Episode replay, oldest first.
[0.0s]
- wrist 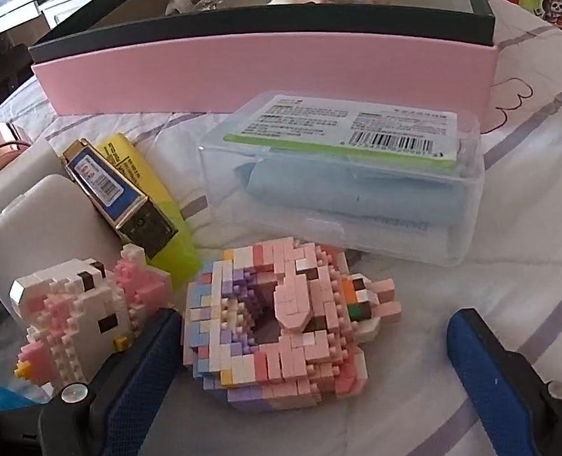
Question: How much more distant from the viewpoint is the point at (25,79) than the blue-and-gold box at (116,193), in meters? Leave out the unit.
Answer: 1.26

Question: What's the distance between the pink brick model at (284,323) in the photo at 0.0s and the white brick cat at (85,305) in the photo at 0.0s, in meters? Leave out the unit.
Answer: 0.05

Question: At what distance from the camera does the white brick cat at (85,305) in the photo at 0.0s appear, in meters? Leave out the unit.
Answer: 0.09

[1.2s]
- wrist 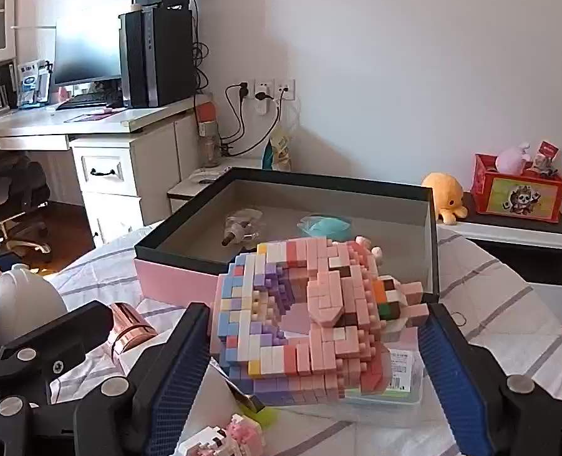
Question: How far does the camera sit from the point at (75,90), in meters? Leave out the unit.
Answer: 1.73

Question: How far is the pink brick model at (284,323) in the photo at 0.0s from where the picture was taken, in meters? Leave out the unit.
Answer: 0.10

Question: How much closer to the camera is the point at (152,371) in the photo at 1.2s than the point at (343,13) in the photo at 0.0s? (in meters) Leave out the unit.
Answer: 0.05

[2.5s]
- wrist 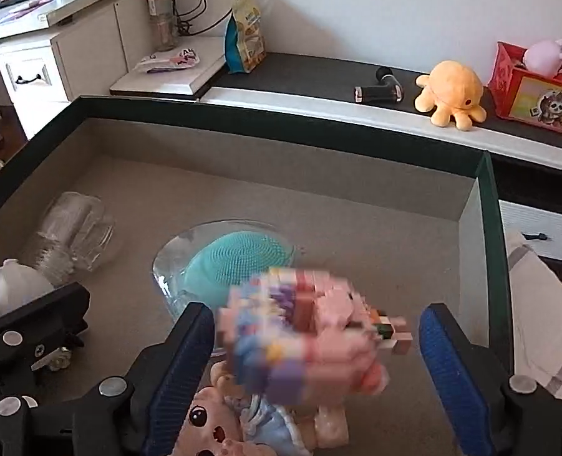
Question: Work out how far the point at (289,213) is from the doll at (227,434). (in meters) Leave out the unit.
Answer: 0.14

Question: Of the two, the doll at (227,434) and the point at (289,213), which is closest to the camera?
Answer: doll at (227,434)

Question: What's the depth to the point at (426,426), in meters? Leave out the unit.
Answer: 0.14

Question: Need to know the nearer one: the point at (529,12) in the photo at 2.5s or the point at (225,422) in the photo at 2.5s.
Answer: point at (225,422) in the photo at 2.5s

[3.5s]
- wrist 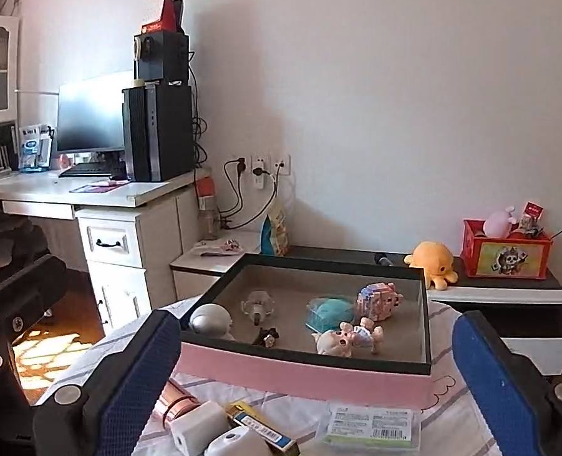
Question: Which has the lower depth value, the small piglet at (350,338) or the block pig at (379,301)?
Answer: small piglet

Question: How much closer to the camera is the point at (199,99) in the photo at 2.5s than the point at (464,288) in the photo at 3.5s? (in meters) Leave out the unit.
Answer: 0.23

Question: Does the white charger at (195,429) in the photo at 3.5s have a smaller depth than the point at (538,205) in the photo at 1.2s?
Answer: Yes.

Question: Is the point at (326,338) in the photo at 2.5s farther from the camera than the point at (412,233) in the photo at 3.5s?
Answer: No.

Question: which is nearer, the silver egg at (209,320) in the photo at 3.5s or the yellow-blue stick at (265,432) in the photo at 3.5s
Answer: yellow-blue stick

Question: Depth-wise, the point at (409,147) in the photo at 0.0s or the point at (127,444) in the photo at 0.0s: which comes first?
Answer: point at (127,444) in the photo at 0.0s

